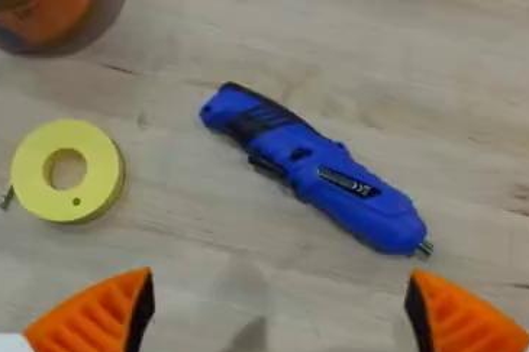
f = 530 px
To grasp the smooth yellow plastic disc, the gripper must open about 8.9 cm.
